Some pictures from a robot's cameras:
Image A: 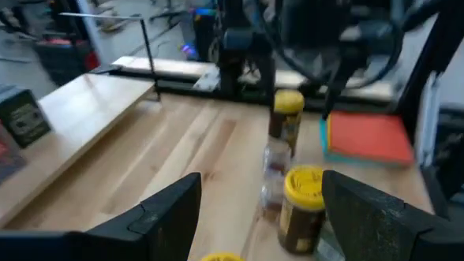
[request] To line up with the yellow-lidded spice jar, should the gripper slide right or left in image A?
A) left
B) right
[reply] B
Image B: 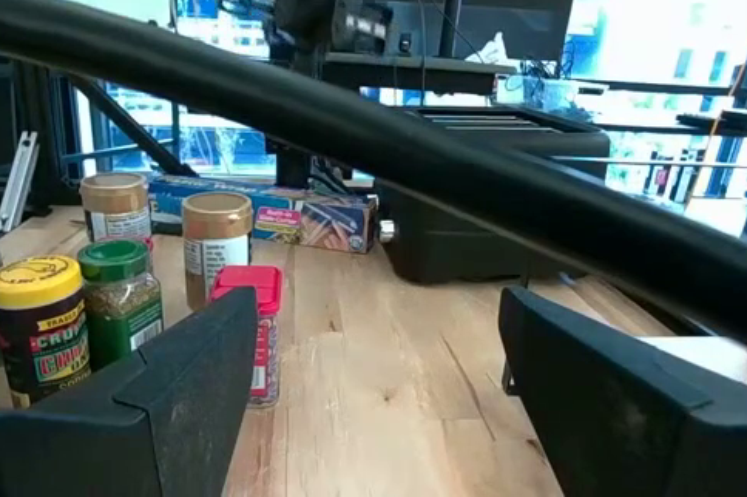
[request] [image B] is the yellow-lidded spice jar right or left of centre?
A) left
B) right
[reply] A
